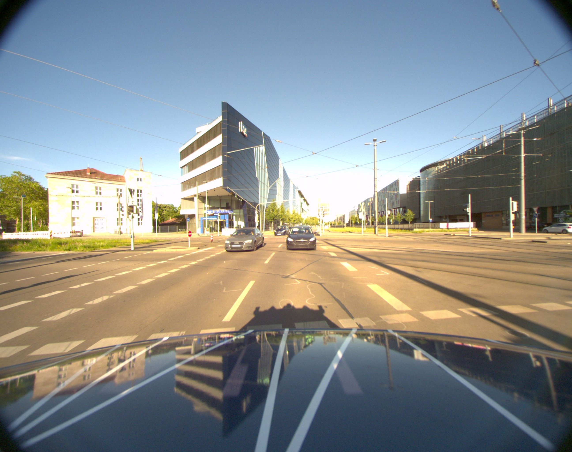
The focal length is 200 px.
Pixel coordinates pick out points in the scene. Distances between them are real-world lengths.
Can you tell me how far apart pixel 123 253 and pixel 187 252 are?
4.44 m

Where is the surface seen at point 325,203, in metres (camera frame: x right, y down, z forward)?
(6.42, -4.07, 33.27)

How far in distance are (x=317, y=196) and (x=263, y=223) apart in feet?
69.9

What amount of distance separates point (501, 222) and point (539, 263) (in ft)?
196

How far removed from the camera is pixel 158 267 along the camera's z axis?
8582mm

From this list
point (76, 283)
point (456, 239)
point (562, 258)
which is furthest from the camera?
point (456, 239)

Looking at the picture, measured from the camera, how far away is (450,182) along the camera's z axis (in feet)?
230

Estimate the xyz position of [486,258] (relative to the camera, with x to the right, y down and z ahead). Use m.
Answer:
(9.01, 1.36, 9.09)

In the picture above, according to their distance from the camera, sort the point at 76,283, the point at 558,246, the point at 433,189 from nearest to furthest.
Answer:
the point at 76,283 < the point at 558,246 < the point at 433,189

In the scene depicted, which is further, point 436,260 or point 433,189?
point 433,189

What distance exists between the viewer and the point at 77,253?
14.0 m

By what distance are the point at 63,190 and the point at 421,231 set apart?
69076 mm

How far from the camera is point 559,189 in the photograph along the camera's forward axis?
36.4 metres

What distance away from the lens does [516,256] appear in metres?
9.49

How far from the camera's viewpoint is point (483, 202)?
5459 cm

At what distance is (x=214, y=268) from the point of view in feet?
26.3

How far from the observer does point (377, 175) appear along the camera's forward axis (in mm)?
26566

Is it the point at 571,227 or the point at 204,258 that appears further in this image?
the point at 571,227

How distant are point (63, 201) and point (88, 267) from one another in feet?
164

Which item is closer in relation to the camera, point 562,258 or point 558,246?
point 562,258

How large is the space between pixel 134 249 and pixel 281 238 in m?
13.8

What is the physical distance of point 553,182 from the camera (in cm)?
3751

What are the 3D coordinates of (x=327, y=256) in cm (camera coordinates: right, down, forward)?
(206, 145, 1018)
